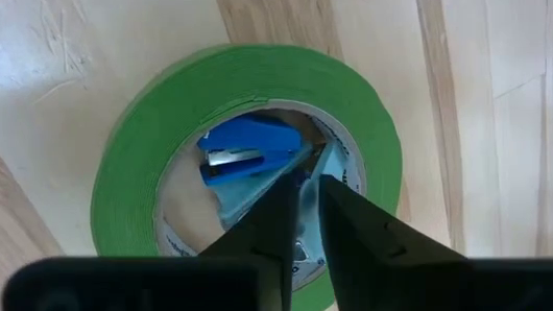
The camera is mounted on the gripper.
physical length of the small blue stapler at pixel (253, 143) = 3 cm
sensor-to-small blue stapler at pixel (253, 143) distance = 12 cm
